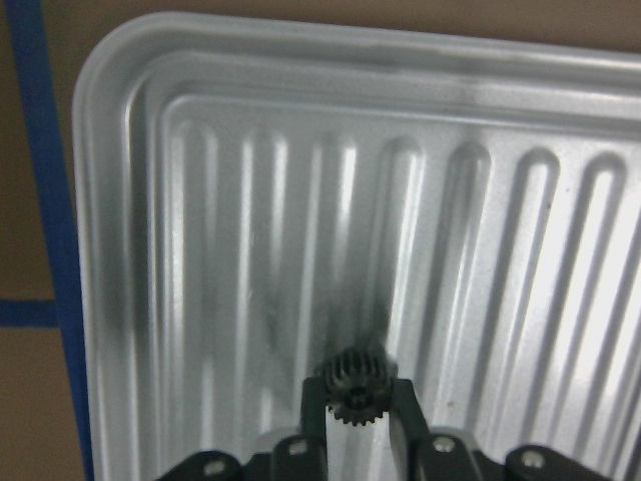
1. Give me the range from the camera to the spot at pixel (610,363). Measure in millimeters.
157 mm
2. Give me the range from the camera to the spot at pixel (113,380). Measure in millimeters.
154 mm
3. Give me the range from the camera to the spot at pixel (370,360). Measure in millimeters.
151 mm
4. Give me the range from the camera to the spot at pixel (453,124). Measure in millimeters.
136 mm
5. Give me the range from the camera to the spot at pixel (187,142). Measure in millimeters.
137 mm
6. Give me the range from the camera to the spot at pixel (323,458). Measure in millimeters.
111 mm
